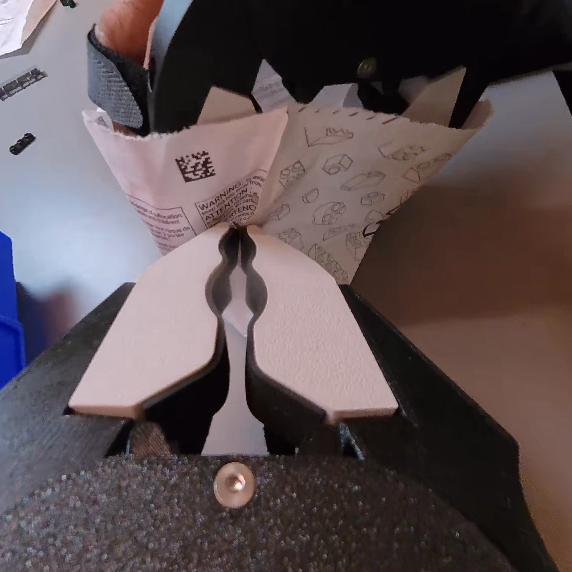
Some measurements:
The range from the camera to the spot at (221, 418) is 6.5 inches.
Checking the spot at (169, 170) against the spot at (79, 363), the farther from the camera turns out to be the spot at (169, 170).
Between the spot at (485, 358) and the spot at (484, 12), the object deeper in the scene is the spot at (485, 358).
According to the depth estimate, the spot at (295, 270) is 4.0 inches from the camera.
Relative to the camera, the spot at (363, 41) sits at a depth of 3.4 inches.
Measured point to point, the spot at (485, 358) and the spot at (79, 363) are 6.6 inches apart.
